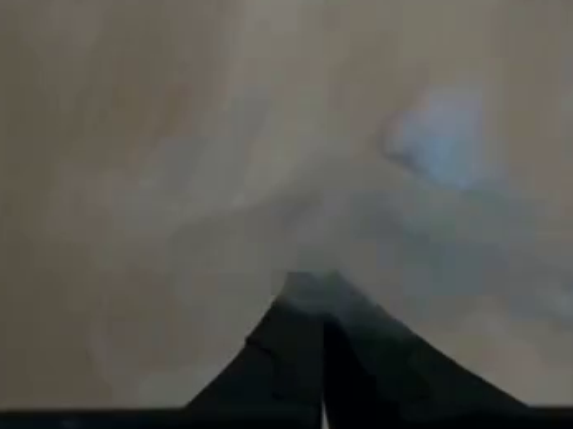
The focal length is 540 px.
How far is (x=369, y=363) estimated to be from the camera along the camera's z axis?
69 mm

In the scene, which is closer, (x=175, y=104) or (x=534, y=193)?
(x=175, y=104)

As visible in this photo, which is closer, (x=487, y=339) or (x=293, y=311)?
(x=293, y=311)

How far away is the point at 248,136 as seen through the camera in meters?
0.182

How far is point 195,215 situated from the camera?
0.173 meters

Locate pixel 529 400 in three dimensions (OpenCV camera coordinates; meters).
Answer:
(0.095, 0.073, 0.212)

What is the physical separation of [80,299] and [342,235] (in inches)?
3.52

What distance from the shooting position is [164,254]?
168 mm

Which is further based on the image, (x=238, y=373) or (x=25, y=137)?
(x=25, y=137)

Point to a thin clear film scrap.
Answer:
(448, 141)

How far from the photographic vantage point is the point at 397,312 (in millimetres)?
195

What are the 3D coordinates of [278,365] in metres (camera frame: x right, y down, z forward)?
(-0.001, 0.019, 0.067)

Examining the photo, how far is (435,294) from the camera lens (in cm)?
20.2

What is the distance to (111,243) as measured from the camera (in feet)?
0.534

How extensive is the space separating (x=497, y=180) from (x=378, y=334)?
162mm

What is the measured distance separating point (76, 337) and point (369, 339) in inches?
4.37

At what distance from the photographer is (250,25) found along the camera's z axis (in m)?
0.187

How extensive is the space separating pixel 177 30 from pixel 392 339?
13.9cm
